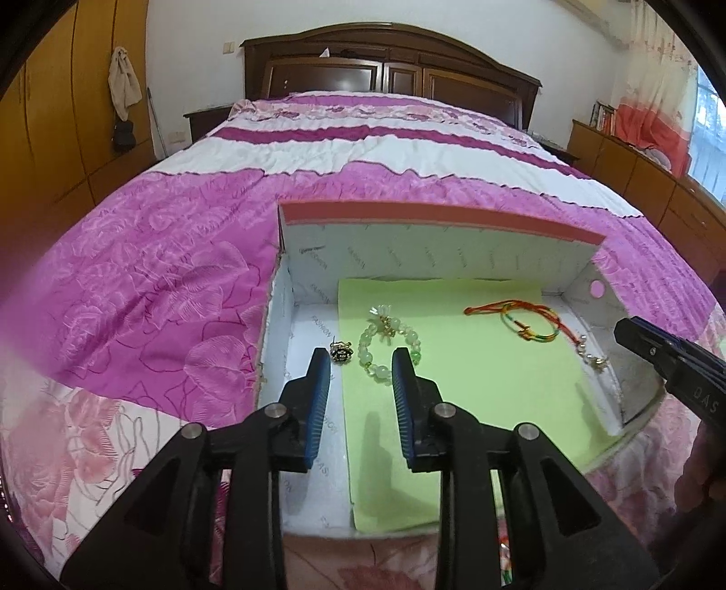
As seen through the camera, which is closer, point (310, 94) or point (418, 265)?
point (418, 265)

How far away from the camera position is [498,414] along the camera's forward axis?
150 mm

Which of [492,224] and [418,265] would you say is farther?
[418,265]

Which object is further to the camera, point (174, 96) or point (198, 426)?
point (174, 96)

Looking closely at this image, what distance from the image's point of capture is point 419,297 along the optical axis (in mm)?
208

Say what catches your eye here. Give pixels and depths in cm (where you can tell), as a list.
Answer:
- small dark-and-gold earring (340,353): 17.3 cm
- green bead bracelet (388,345)
- open white box (436,254): 19.0 cm

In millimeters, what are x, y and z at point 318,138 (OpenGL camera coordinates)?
(-104, 394, -645)

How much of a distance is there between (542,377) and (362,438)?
14.0cm

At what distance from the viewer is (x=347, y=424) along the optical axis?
145 millimetres

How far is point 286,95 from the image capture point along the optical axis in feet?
4.472

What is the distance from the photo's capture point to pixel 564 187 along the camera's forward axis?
0.575m

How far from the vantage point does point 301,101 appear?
1.083m

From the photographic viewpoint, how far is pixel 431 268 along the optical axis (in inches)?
7.90

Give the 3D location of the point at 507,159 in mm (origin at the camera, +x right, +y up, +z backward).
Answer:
(413, 363, -638)

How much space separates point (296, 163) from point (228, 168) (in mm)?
128

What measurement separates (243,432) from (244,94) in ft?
6.821

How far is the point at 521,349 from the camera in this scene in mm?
187

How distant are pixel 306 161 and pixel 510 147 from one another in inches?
32.16
